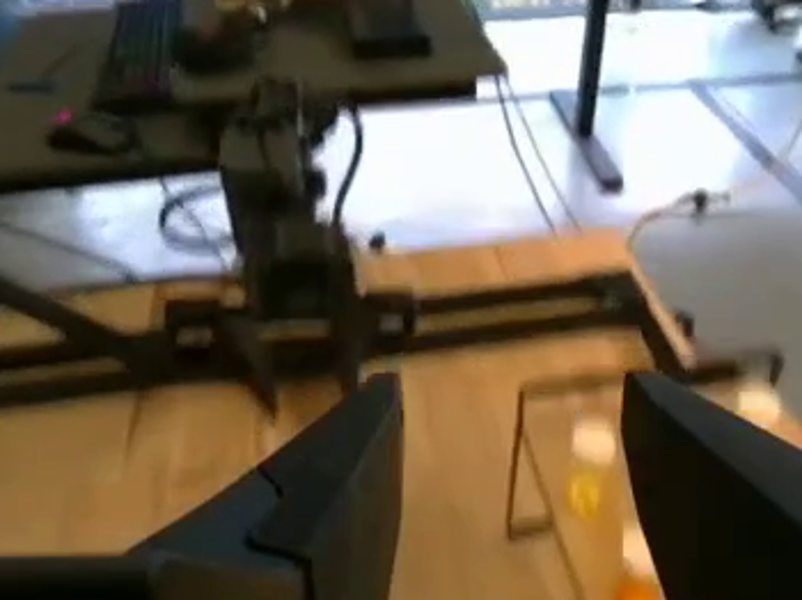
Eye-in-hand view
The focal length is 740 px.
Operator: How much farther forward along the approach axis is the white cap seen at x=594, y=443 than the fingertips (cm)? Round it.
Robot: 29 centimeters forward.
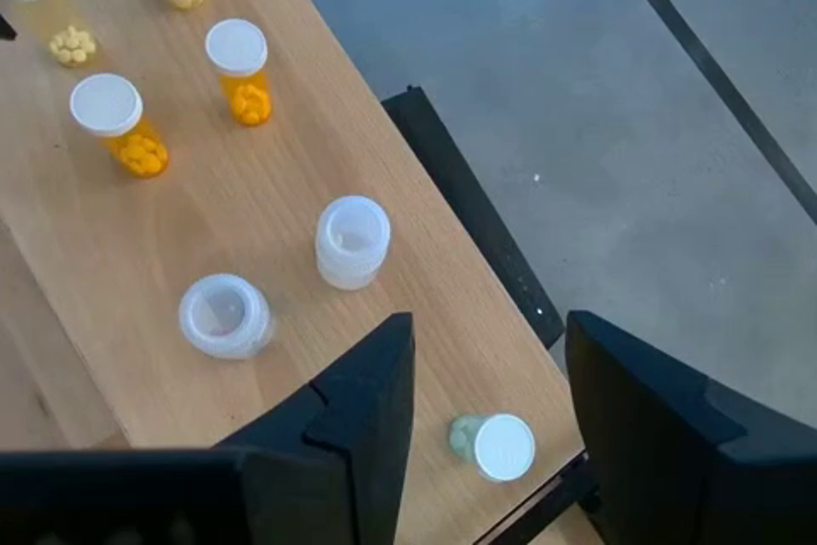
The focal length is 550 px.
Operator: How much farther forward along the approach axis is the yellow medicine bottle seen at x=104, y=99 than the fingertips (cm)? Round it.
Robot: 14 centimeters forward.
